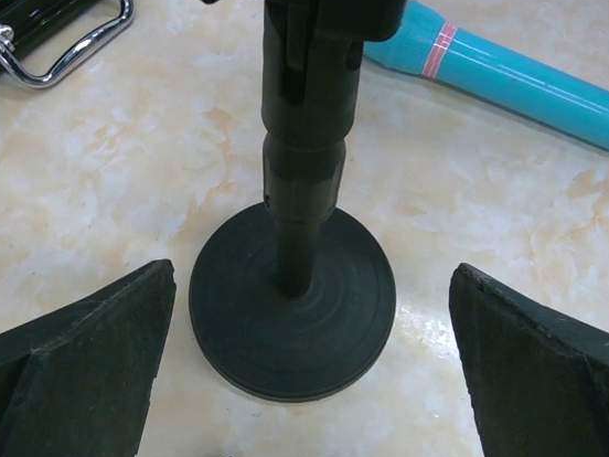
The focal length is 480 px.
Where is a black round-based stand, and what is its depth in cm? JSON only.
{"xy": [287, 346], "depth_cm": 23.6}
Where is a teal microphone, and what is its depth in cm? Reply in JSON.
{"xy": [434, 49], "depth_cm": 30.5}
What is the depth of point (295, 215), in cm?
16.1
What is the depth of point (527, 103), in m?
0.306
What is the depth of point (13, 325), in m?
0.248
